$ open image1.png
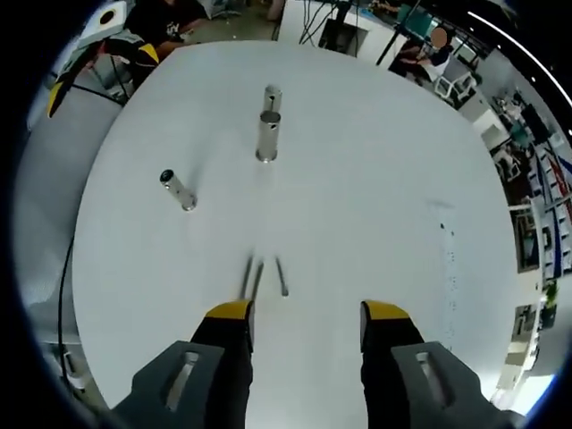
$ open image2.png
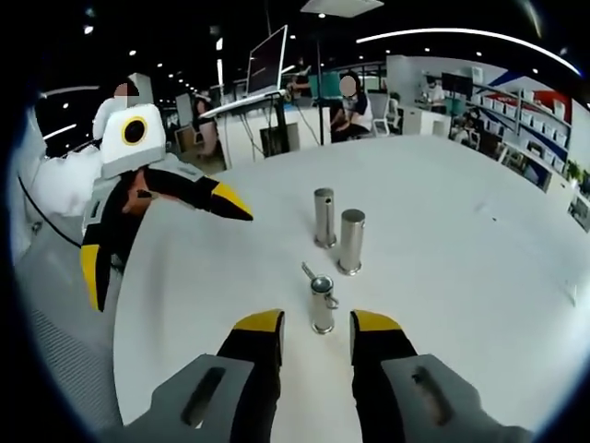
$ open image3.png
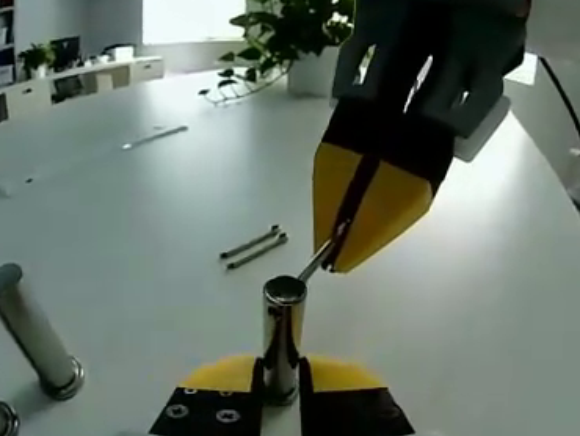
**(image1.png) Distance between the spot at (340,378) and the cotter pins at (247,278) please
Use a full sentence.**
The straight-line distance between the spot at (340,378) and the cotter pins at (247,278) is 15.9 cm.

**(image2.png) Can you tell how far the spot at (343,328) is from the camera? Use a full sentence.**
The picture puts the spot at (343,328) at a depth of 14.5 cm.

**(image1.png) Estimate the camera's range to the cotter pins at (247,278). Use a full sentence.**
In camera coordinates, the cotter pins at (247,278) have a depth of 17.1 cm.

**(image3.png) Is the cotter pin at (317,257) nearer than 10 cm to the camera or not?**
nope

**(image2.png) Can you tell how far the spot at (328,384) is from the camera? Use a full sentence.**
The spot at (328,384) sits 10.8 cm from the camera.

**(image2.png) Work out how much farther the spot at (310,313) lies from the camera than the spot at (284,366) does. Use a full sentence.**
The camera's distance to the spot at (310,313) is greater than its distance to the spot at (284,366) by 3.7 cm.

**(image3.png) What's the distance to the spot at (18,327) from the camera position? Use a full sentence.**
The estimated depth of the spot at (18,327) from the camera is 8.8 cm.

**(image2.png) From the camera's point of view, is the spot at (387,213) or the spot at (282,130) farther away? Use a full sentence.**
Of the spot at (282,130) and the spot at (387,213), the camera is farther from the spot at (282,130).

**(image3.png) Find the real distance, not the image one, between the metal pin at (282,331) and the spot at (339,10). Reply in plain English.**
Straight-line distance, the metal pin at (282,331) to the spot at (339,10): 77.5 cm.

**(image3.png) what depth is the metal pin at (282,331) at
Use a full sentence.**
From where the picture was taken, the metal pin at (282,331) is about 10.8 cm away.

